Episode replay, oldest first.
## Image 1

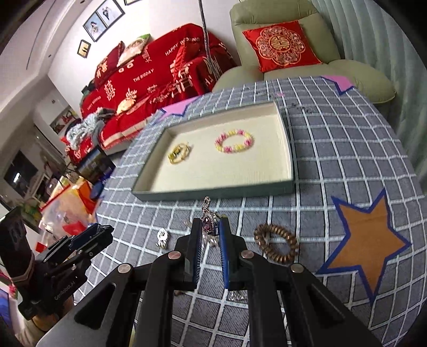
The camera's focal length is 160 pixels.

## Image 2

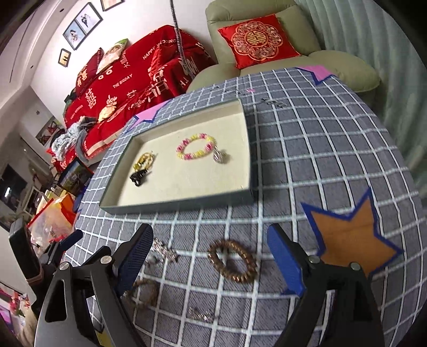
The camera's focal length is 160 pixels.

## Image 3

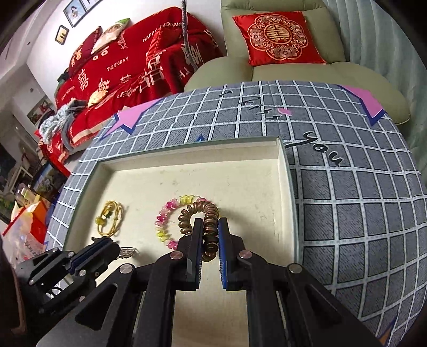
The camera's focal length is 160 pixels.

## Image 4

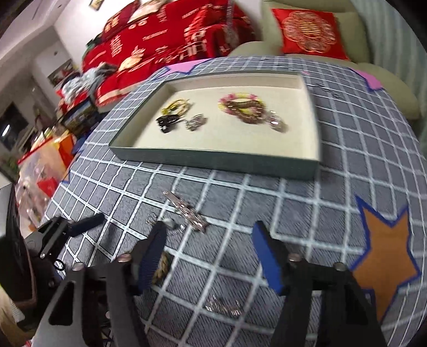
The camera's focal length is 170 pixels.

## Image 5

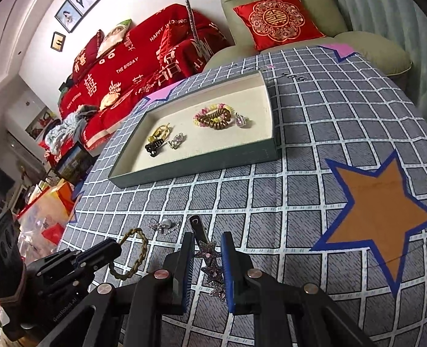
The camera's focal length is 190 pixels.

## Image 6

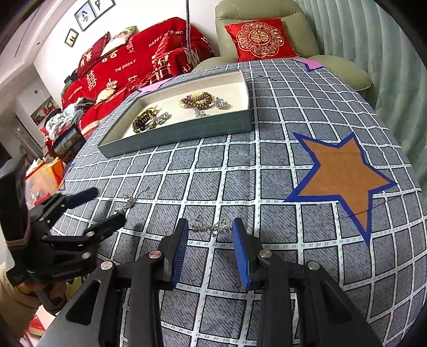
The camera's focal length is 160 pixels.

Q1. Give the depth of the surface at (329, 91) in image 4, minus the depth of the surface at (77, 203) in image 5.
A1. -14.8 cm

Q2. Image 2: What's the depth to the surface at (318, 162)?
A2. 18.5 cm

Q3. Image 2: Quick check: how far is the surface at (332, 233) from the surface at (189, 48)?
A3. 154.9 cm

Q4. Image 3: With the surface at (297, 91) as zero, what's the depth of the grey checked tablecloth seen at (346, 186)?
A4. -11.1 cm

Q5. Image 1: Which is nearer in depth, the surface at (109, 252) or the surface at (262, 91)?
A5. the surface at (109, 252)

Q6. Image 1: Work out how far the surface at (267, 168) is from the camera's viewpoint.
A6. 24.6 cm

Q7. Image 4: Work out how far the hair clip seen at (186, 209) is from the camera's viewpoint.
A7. 17.4 cm

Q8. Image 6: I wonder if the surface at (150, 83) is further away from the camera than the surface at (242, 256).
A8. yes

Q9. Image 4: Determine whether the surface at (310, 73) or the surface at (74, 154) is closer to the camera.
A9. the surface at (310, 73)

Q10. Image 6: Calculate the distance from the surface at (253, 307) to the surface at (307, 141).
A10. 19.3 cm

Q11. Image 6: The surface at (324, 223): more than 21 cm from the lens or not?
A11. no

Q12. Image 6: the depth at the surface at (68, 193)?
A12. 27.7 cm

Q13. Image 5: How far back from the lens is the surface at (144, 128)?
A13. 41.6 cm

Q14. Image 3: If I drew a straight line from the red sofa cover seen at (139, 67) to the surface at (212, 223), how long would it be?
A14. 154.8 cm

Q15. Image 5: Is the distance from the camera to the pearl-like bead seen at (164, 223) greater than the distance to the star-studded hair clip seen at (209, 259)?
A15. yes

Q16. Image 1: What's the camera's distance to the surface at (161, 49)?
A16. 118.2 cm

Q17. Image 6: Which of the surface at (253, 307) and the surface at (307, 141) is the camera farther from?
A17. the surface at (307, 141)

